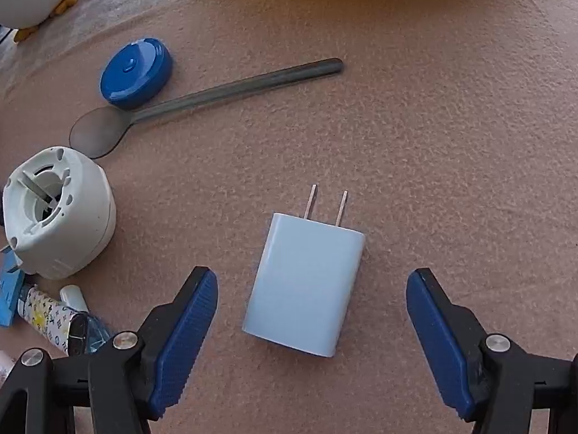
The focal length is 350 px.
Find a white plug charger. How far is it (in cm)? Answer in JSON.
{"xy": [309, 241], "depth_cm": 12.3}
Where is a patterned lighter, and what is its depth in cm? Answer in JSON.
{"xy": [46, 311], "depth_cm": 12.7}
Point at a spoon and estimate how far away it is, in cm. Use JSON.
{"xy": [208, 96], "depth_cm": 17.7}
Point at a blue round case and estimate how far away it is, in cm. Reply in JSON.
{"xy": [135, 70], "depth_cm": 18.2}
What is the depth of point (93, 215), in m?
0.131
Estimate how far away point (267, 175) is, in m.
0.159
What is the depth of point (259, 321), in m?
0.115
